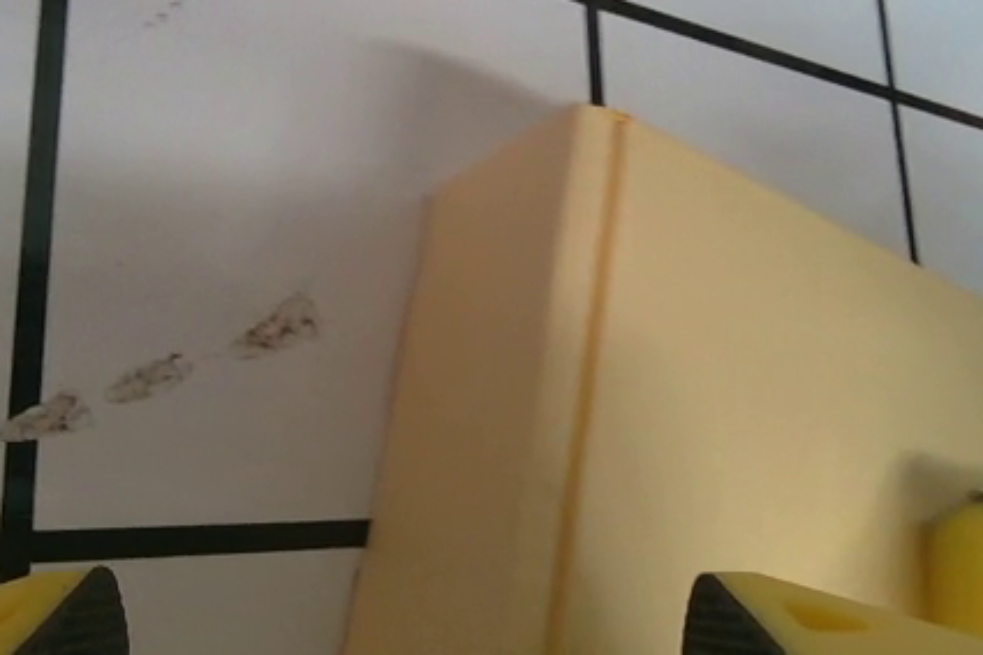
Q1. Would the gripper have to move left or right to meet the paper box at [745, 392]?
A1. right

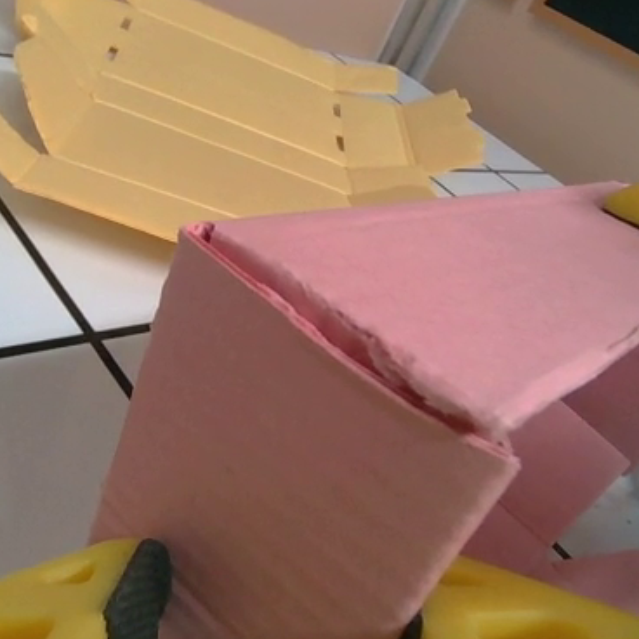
Q2. Would the gripper have to move left or right to meet the pink paper box at [395, 422]?
A2. right

